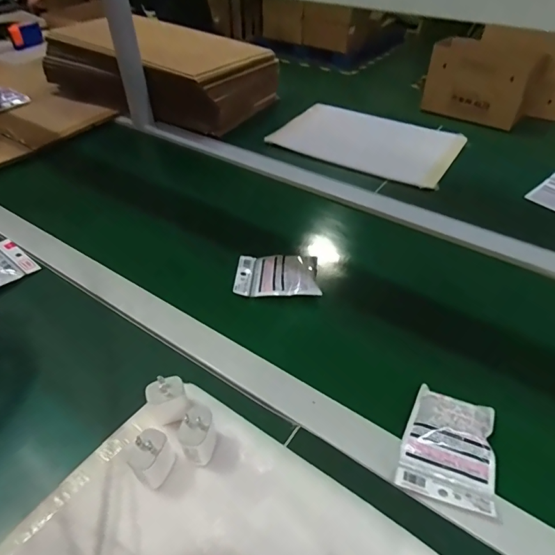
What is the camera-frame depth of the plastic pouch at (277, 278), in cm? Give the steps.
Edges: (235, 276), (316, 275)
Physical size across the view ≈ 13.2 cm
Apparent size = √((316 - 235)² + (276 - 275)²) = 81 px
Focal length ≈ 420 px
Distance = focal length × physical size / apparent size = 420 × 13.2 / 81 = 68.4 cm
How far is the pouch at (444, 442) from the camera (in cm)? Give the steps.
Edges: (401, 439), (496, 469)
Physical size across the view ≈ 11.0 cm
Apparent size = √((496 - 401)² + (469 - 439)²) = 100 px
Distance = focal length × physical size / apparent size = 420 × 11.0 / 100 = 46.2 cm
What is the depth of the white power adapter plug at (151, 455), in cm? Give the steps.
Edges: (165, 434), (139, 480)
Physical size across the view ≈ 5.4 cm
Apparent size = √((165 - 139)² + (480 - 434)²) = 53 px
Distance = focal length × physical size / apparent size = 420 × 5.4 / 53 = 42.8 cm
